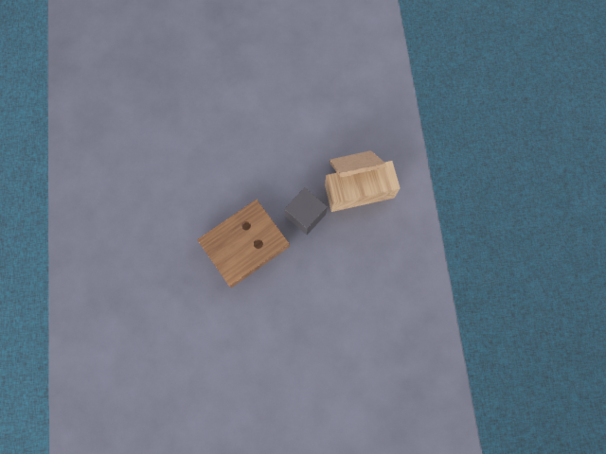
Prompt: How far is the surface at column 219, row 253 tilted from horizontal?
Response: About 0°

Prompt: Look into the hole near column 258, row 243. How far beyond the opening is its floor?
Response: About 7 millimeters

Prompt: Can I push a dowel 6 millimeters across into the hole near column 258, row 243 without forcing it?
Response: Yes

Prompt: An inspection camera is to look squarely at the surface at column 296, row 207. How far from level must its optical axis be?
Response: About 90°

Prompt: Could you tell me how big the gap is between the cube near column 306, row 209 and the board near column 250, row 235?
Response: About 19 millimeters

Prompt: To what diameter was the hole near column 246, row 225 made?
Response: About 12 millimeters

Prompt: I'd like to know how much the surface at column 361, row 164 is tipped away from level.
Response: About 54°

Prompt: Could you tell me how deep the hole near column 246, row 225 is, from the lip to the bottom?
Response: About 8 millimeters

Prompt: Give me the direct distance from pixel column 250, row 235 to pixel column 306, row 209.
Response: About 81 millimeters

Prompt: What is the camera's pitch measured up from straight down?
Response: About 14°

